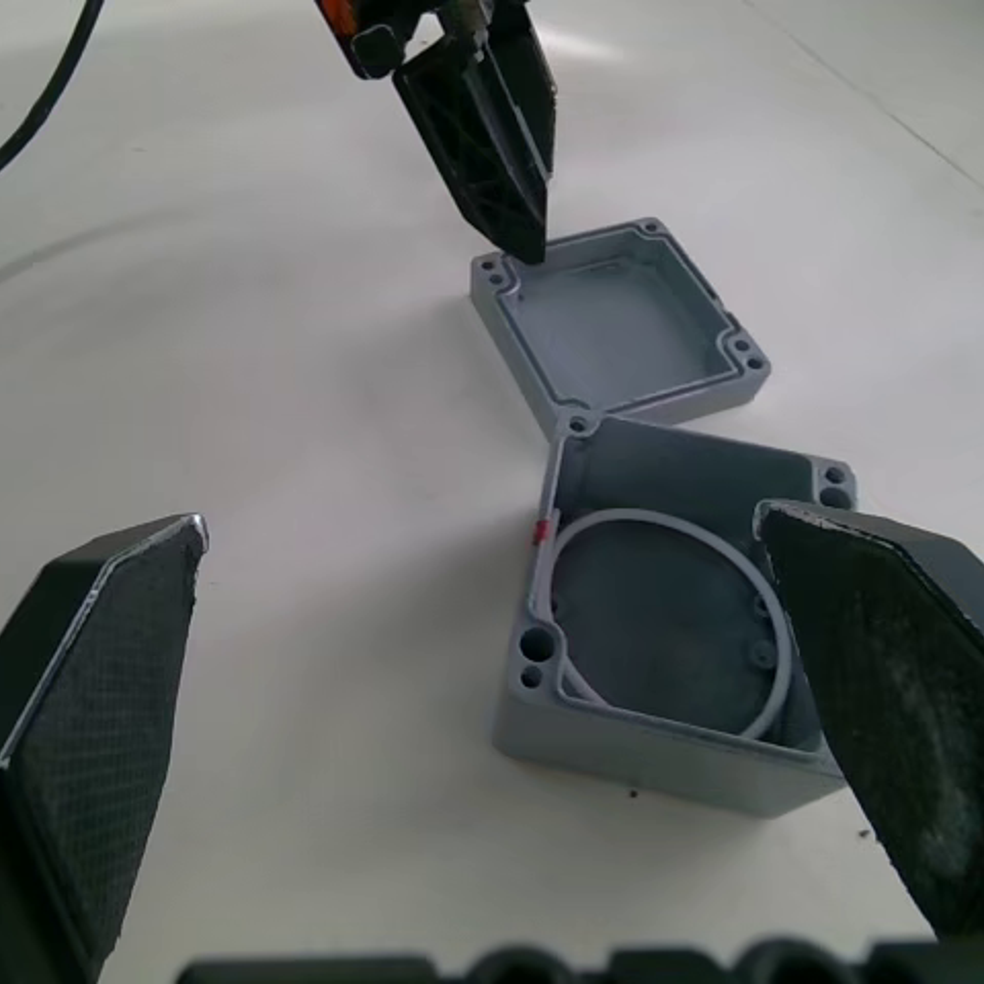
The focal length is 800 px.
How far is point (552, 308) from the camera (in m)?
0.270
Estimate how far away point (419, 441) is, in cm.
24.2
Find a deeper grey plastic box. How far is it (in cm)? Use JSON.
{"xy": [661, 624], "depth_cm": 20.0}
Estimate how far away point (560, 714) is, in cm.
16.1
